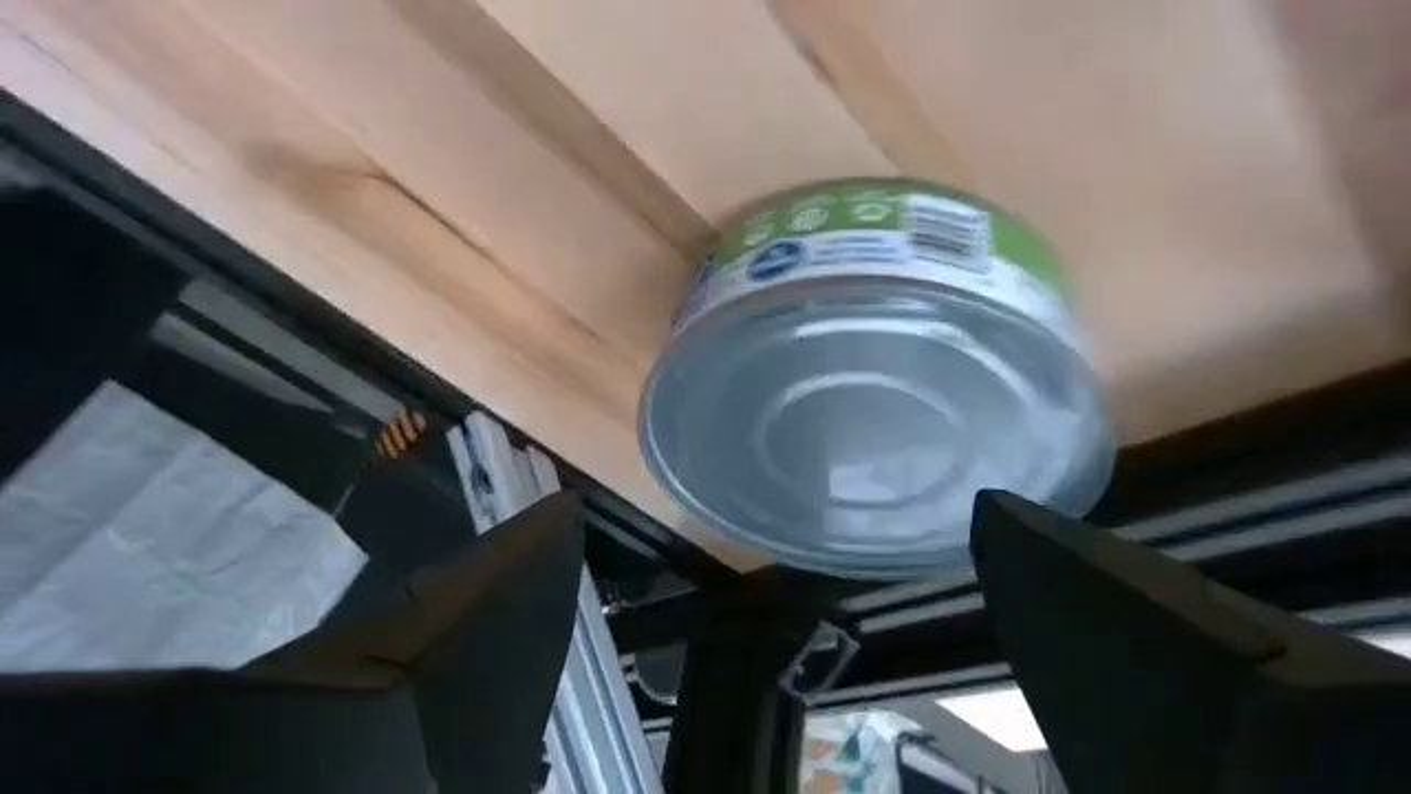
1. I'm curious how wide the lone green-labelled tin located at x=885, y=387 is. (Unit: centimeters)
8.2 cm
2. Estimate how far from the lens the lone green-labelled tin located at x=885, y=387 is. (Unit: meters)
0.126 m
